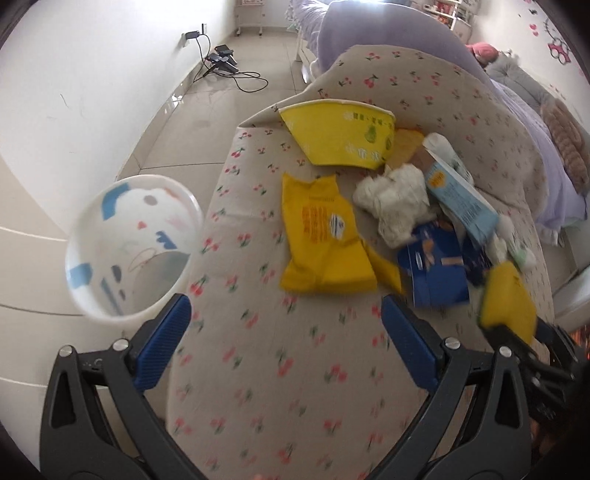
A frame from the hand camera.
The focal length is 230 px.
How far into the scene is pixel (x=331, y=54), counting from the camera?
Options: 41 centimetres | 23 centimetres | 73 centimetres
23 centimetres
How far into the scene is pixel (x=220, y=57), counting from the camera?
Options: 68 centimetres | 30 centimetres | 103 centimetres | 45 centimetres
103 centimetres
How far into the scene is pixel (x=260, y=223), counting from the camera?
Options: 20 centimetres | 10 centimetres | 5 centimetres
20 centimetres
